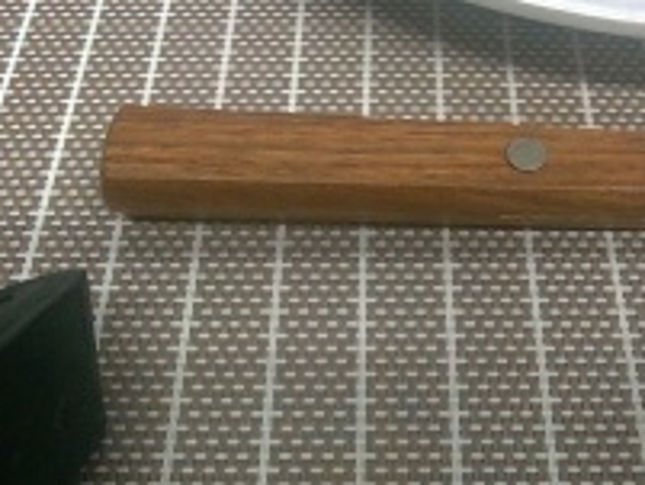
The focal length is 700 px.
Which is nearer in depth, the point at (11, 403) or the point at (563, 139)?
the point at (11, 403)
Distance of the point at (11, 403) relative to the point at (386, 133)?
6.1 centimetres
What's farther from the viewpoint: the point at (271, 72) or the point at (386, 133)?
the point at (271, 72)
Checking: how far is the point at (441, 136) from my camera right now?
10.2 centimetres
